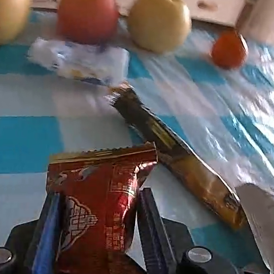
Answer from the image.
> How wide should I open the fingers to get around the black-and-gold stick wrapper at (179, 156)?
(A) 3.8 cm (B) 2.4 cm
B
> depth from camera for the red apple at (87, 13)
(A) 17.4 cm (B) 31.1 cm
B
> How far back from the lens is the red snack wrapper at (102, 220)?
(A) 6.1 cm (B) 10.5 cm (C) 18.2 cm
B
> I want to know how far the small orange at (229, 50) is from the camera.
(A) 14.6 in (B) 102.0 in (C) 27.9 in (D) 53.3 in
A
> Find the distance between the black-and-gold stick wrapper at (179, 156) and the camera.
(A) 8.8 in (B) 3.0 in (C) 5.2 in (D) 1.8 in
A
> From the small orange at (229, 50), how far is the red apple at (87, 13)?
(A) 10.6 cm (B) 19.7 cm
B
